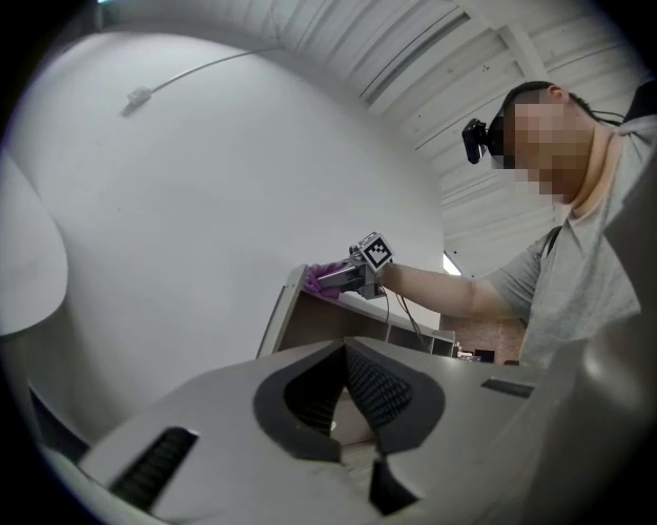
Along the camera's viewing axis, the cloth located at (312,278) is 372 mm out.
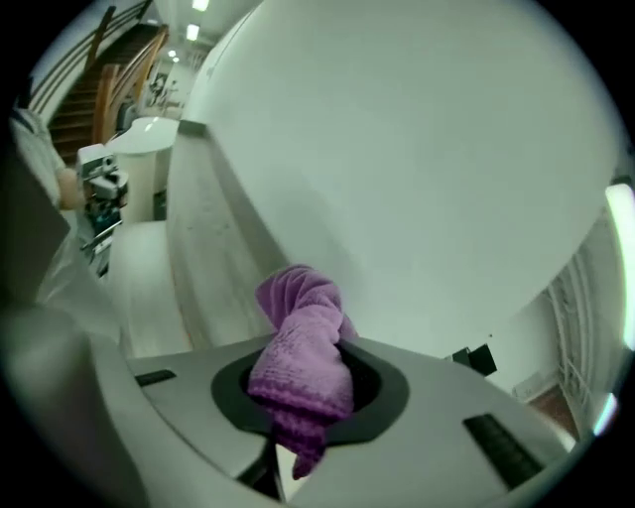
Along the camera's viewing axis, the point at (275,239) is 223 mm out.
